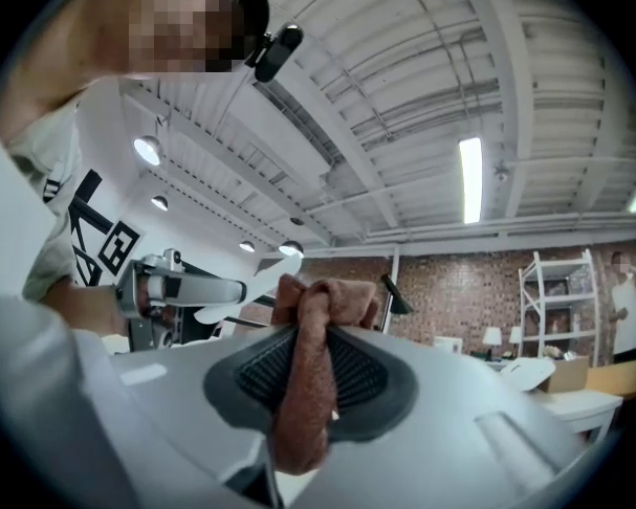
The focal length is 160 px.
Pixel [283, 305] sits 0.11 meters from the camera.
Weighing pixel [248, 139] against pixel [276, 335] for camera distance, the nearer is pixel [276, 335].
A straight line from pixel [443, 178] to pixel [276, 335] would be 2.73 meters long.
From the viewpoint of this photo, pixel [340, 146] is 1.64 meters away.
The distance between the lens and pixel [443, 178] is 1.78 meters.
